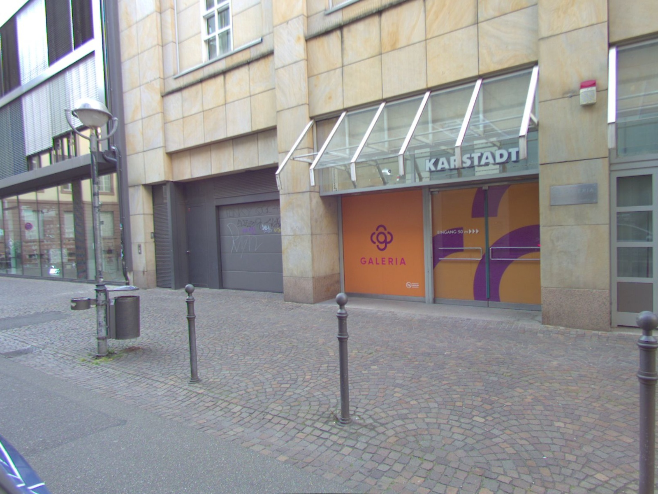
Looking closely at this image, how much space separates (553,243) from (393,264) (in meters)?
3.34

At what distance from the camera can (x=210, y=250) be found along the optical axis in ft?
38.3

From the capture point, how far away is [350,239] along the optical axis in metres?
9.31

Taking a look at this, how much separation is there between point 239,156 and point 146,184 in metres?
3.91

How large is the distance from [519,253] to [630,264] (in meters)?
1.69

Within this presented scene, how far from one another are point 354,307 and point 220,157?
207 inches

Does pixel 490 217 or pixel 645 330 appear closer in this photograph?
pixel 645 330

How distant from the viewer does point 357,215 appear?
9180 millimetres

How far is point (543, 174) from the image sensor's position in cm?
695

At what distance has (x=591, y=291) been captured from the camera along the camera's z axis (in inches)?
227

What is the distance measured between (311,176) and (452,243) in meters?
3.03

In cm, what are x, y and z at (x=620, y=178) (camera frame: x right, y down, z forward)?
(413, -95, 582)

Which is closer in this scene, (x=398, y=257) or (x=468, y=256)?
(x=468, y=256)

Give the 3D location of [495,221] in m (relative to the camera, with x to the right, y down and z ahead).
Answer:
(3.04, -0.45, 7.50)

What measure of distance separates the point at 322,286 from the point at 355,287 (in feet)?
2.76

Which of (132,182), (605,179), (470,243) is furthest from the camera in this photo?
(132,182)

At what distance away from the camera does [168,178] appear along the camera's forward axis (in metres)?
11.7

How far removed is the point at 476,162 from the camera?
22.3 ft

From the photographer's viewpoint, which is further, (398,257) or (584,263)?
(398,257)

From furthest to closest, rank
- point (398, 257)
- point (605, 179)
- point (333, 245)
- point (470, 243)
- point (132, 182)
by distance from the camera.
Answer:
1. point (132, 182)
2. point (333, 245)
3. point (398, 257)
4. point (470, 243)
5. point (605, 179)

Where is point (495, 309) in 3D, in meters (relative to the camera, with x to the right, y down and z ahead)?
(2.99, 1.10, 7.38)

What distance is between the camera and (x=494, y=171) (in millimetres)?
6808

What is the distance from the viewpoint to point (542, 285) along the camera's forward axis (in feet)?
23.3
